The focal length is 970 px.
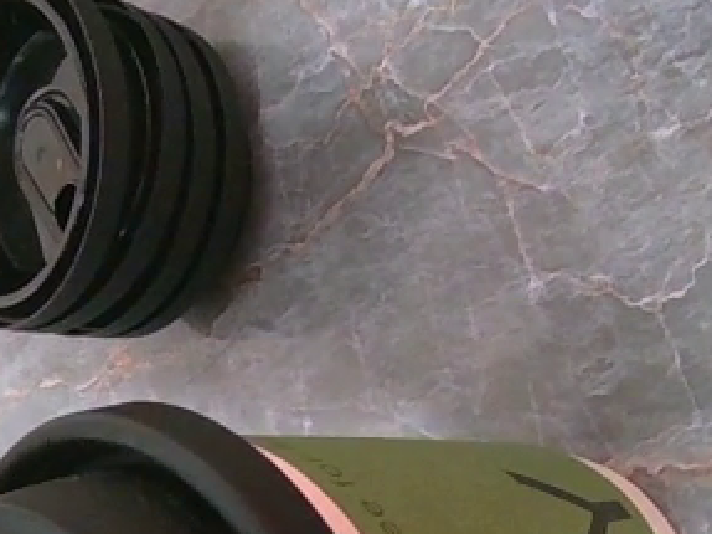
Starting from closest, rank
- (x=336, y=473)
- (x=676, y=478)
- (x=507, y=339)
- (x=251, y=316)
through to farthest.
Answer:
1. (x=336, y=473)
2. (x=676, y=478)
3. (x=507, y=339)
4. (x=251, y=316)

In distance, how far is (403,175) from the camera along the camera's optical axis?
0.231 m

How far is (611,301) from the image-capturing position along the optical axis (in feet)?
0.639

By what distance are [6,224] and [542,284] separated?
0.499ft

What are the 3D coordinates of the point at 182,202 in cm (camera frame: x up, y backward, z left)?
(1.5, -23.5, 4.2)

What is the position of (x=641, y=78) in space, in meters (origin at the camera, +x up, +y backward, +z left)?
(0.036, -0.194, -0.054)

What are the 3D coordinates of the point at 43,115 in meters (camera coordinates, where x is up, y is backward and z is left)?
(0.039, -0.253, 0.082)

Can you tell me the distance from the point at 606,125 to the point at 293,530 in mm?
127

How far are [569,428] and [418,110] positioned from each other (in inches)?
3.18

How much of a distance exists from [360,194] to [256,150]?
0.040 metres

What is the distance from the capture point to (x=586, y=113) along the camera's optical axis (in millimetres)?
201

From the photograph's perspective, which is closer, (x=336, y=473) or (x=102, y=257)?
(x=336, y=473)

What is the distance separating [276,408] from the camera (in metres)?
0.256

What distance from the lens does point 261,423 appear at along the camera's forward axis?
25.9cm

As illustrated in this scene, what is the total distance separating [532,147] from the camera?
20.9cm

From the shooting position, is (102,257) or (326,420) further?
(326,420)

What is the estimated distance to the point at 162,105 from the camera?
0.229 meters

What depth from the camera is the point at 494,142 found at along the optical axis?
21.5 centimetres

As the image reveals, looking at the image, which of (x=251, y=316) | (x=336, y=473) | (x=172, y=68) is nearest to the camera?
(x=336, y=473)

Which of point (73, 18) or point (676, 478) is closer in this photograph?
point (676, 478)

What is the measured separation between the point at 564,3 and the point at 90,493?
0.485 ft

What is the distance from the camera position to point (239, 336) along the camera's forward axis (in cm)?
26.7
